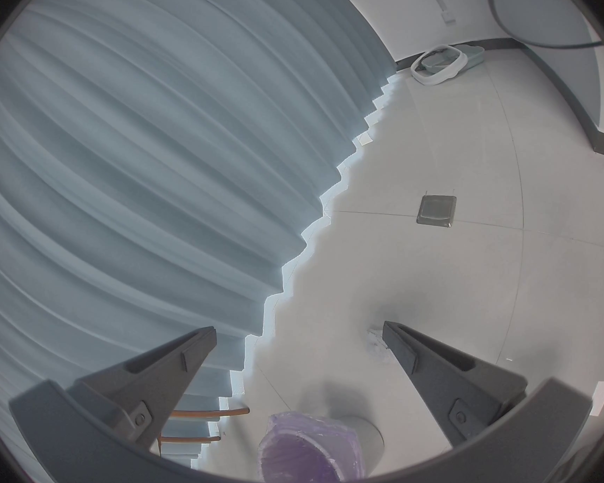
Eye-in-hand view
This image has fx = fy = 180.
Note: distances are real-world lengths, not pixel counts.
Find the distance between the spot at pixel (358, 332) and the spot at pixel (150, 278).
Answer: 67.7cm
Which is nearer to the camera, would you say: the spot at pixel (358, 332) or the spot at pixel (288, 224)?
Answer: The spot at pixel (358, 332)
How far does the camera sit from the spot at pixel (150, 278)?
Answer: 47.0cm
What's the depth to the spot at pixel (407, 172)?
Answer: 62.9cm
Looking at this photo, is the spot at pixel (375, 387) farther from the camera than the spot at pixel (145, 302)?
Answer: No
